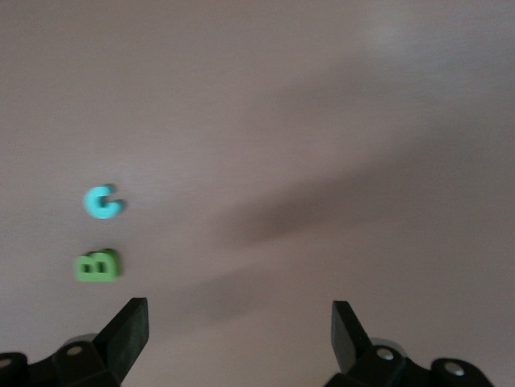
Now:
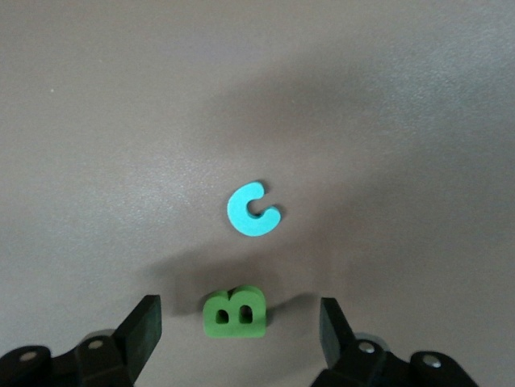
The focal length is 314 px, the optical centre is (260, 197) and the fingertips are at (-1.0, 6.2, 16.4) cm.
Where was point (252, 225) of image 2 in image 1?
[99, 212]
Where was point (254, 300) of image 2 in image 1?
[108, 258]
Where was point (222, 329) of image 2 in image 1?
[88, 276]
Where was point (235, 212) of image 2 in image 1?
[87, 204]
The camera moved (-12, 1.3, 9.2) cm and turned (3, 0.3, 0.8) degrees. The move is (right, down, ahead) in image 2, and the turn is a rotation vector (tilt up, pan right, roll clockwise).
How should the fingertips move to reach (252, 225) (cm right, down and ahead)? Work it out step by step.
Same point in image 1: (99, 212)
Lens distortion: small
With the camera's turn undone = (99, 212) rotated by (-3, -0.3, -0.8) degrees = (97, 231)
Shift in x = 97 - 252 = -155 px
Pixels from centre = 97 - 260 = -163 px
Depth = (focal length * move right - pixels from centre * move ahead) / shift = (314 * (-12) - (-163) * 9.2) / (-155) = (-3768 - (-1499.6)) / (-155) = -2268.4 / (-155) = 14.6 cm
Right of the camera = (x - centre x) * depth / focal length = (252 - 260) * 14.6 / 314 = -0.4 cm
Down from the camera = (y - centre y) * depth / focal length = (225 - 197) * 14.6 / 314 = 1.3 cm
Offset = (right, down, depth) - fingertips = (-0.4, 1.3, 14.6) - (-1.0, 6.2, 16.4) = (0.6, -4.9, -1.8) cm
If I closed now, would that point be between the fingertips? no
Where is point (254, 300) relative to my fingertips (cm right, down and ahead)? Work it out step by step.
Same point in image 1: (108, 258)
Lens distortion: small
With the camera's turn undone = (108, 258) rotated by (-3, -0.3, -0.8) degrees = (105, 278)
Shift in x = 105 - 254 = -149 px
Pixels from centre = 105 - 260 = -155 px
Depth = (focal length * move right - pixels from centre * move ahead) / shift = (314 * (-12) - (-155) * 9.2) / (-149) = (-3768 - (-1426)) / (-149) = -2342 / (-149) = 15.7 cm
Right of the camera = (x - centre x) * depth / focal length = (254 - 260) * 15.7 / 314 = -0.3 cm
Down from the camera = (y - centre y) * depth / focal length = (300 - 197) * 15.7 / 314 = 5.1 cm
Offset = (right, down, depth) - fingertips = (-0.3, 5.1, 15.7) - (-1.0, 6.2, 16.4) = (0.7, -1.1, -0.7) cm
If I closed now, would that point be between the fingertips? maybe
